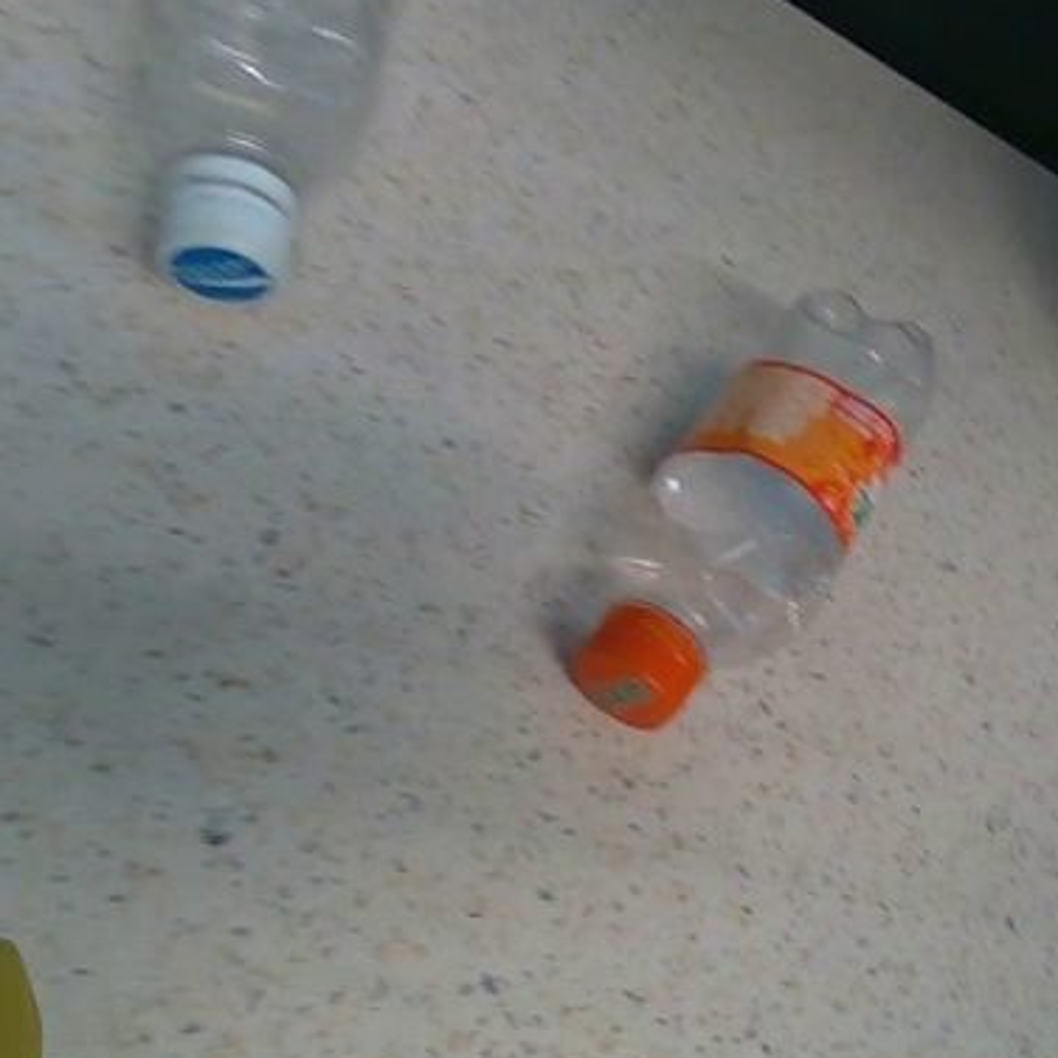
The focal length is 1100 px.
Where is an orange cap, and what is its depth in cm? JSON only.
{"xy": [637, 671], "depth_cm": 27.2}
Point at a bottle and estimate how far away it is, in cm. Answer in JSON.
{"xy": [724, 566], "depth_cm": 28.2}
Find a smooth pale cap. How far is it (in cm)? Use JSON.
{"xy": [226, 237], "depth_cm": 25.3}
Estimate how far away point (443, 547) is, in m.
0.291
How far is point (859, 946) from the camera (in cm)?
31.3
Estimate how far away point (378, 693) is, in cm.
26.5
